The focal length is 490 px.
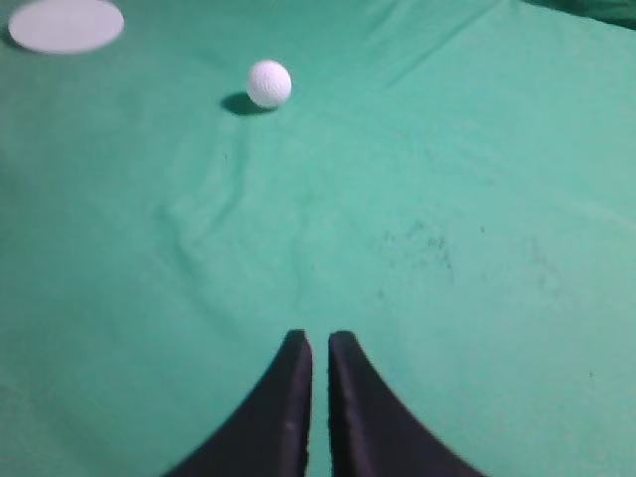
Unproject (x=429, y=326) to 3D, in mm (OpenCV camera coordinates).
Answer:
(63, 61, 284)

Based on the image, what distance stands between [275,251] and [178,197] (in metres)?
0.093

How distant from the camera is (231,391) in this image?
254 mm

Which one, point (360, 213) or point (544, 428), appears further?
point (360, 213)

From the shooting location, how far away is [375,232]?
337 millimetres

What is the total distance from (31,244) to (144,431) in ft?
0.534

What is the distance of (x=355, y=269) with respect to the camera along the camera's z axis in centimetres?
31.3

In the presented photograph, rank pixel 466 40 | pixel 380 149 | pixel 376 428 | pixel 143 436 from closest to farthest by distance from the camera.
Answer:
pixel 376 428 < pixel 143 436 < pixel 380 149 < pixel 466 40

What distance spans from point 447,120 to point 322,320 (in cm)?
23.8

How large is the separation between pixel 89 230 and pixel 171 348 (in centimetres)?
11.9

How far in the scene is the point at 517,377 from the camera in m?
0.262

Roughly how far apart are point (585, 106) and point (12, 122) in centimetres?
51.5

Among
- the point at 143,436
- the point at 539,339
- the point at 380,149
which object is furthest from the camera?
the point at 380,149

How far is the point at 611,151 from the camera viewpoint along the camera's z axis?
0.404m

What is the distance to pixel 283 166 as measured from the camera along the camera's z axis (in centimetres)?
38.8

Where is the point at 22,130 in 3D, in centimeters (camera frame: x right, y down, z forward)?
(-25.7, -7.8, 42.4)

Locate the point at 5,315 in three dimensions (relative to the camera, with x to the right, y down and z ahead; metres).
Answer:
(-0.183, 0.055, 0.286)

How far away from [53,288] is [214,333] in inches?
4.23

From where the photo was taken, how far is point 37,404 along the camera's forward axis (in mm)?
249

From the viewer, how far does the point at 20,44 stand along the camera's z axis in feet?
1.729

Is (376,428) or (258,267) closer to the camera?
(376,428)

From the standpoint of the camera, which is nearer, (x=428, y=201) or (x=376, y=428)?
(x=376, y=428)

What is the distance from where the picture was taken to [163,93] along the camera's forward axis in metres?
0.467
